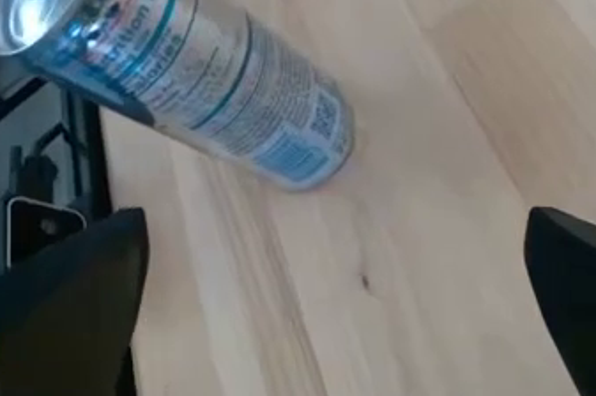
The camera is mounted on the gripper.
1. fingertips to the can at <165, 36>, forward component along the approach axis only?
Roughly 6.5 cm.
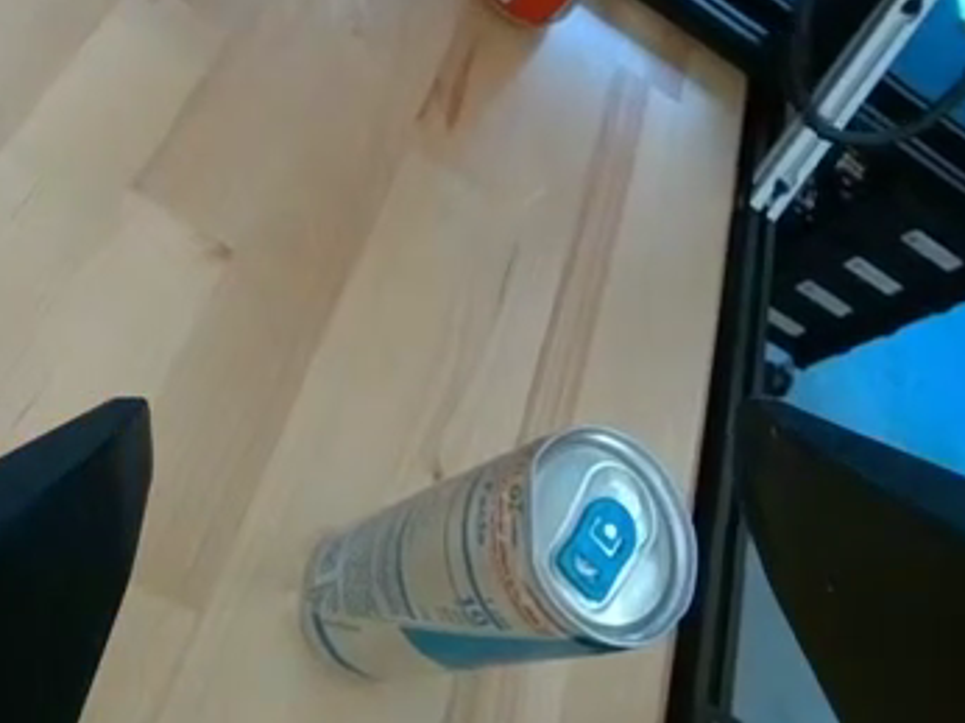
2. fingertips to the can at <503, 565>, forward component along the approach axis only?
Roughly 7.8 cm.
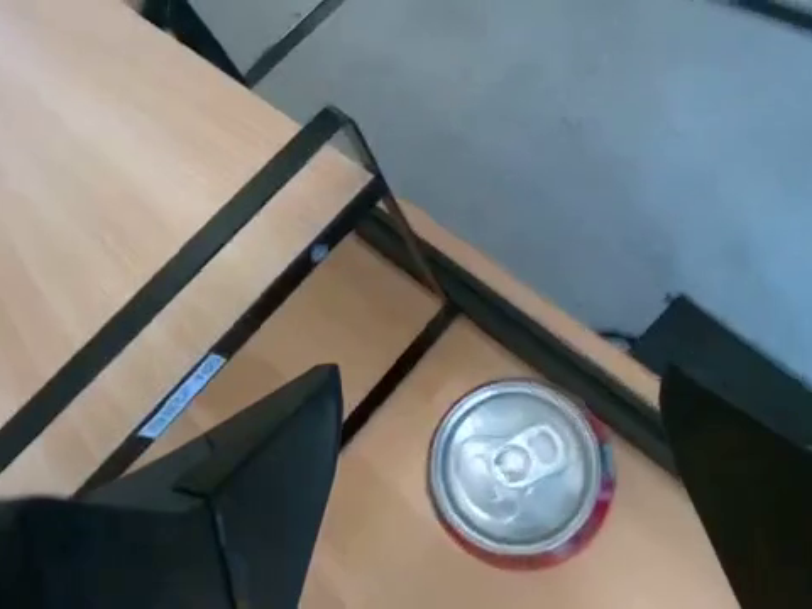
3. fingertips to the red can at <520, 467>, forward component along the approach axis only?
Roughly 3.9 cm.
